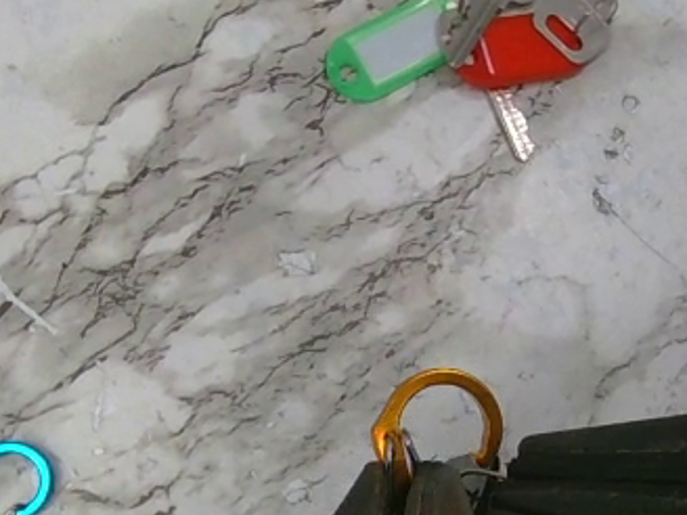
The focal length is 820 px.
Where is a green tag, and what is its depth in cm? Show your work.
Position in the image: (394, 49)
Endpoints: (332, 80), (437, 28)
Apparent size = sqrt((437 - 332)^2 + (80 - 28)^2) = 117 px
True size ≈ 3.7 cm
Depth = focal length * true size / apparent size = 820 * 3.7 / 117 = 25.9 cm
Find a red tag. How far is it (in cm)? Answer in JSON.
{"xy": [512, 55], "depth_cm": 25.8}
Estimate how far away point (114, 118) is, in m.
0.24
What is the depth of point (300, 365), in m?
0.24
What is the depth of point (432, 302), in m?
0.25
